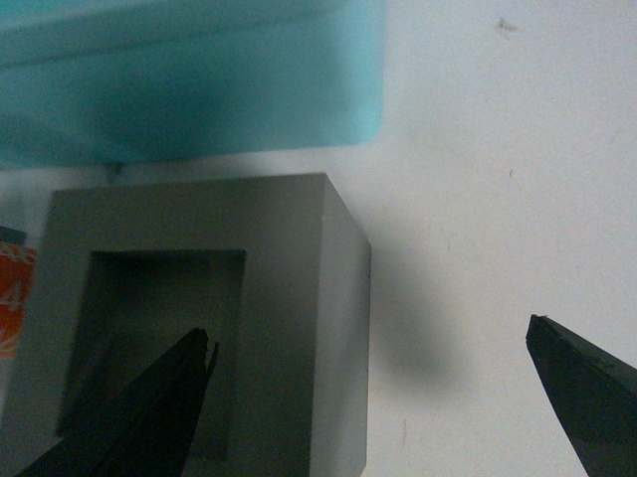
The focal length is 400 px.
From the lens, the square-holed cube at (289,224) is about 10.4 cm away.
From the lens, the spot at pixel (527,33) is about 19.0 cm away.
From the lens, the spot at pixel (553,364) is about 9.0 cm away.
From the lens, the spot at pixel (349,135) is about 18.5 cm away.
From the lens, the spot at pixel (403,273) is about 17.7 cm away.
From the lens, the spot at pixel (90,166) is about 22.3 cm away.
